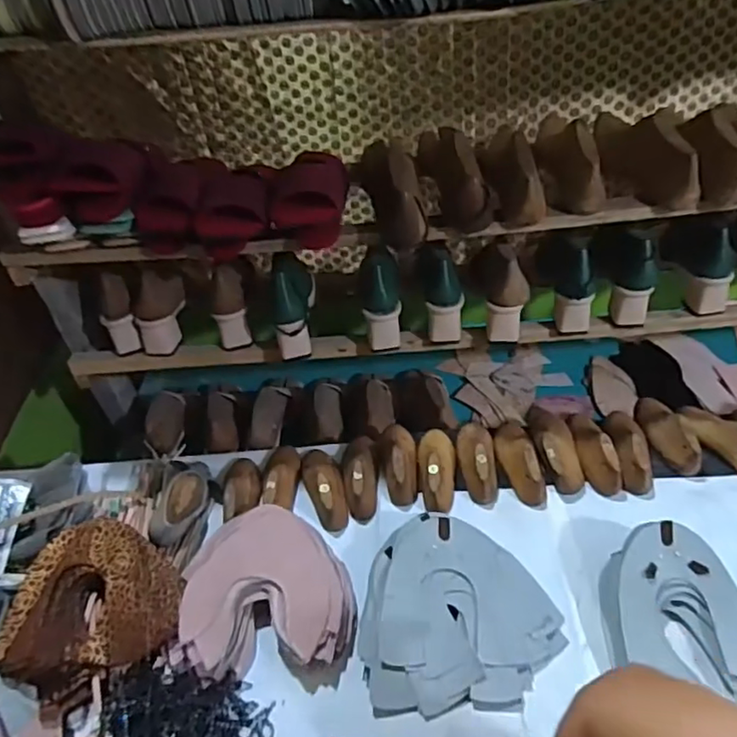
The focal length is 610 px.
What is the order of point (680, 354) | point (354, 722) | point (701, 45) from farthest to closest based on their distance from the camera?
point (680, 354)
point (701, 45)
point (354, 722)

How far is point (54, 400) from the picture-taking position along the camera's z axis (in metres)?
1.298

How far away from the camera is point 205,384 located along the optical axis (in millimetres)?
1312

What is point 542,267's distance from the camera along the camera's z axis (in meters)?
0.919

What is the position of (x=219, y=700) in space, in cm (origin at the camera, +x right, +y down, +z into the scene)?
(-16.0, 35.8, 65.6)

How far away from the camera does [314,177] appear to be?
791mm

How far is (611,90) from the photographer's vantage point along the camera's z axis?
102.9 centimetres

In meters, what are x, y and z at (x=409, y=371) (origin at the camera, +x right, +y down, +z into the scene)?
(0.083, 0.006, 1.230)

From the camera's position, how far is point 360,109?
1048mm

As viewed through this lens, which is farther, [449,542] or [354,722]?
[449,542]

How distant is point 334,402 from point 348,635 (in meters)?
0.451

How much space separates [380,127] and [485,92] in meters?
0.185

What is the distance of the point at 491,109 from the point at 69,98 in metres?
0.711

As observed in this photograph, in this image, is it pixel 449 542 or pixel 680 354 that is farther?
pixel 680 354

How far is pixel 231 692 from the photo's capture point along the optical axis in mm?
667

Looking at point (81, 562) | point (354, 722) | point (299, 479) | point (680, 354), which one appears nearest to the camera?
point (354, 722)

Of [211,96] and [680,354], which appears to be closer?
[211,96]

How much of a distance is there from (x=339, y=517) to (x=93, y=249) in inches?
19.33

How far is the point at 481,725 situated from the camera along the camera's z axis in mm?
616

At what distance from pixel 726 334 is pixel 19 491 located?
1.286 m

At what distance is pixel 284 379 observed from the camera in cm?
125.2

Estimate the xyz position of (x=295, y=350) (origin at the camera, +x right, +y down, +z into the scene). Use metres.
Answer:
(-0.108, -0.027, 0.897)

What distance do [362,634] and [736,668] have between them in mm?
388
